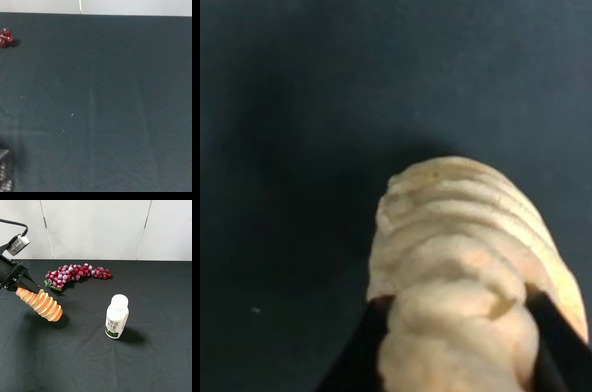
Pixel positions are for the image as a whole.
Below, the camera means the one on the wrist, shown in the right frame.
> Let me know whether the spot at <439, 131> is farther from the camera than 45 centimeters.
no
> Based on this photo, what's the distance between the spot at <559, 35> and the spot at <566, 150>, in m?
0.043 meters
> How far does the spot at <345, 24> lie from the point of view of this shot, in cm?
21.6 centimeters
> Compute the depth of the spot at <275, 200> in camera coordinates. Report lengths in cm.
21.2 centimeters
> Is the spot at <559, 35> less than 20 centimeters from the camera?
no
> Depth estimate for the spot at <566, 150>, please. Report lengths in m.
0.279 meters
